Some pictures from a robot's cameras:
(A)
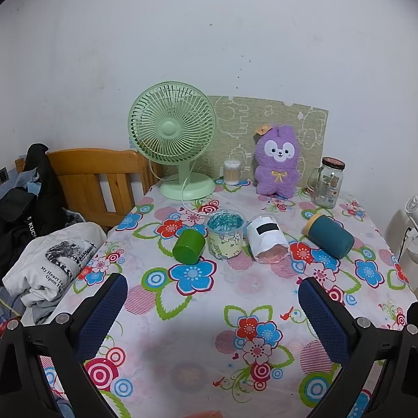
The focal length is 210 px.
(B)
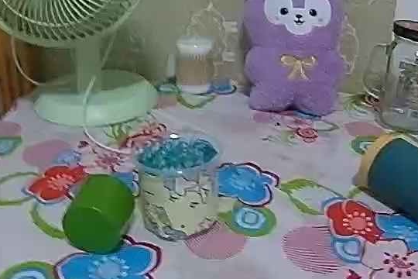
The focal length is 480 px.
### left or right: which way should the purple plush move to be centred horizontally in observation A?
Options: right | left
left

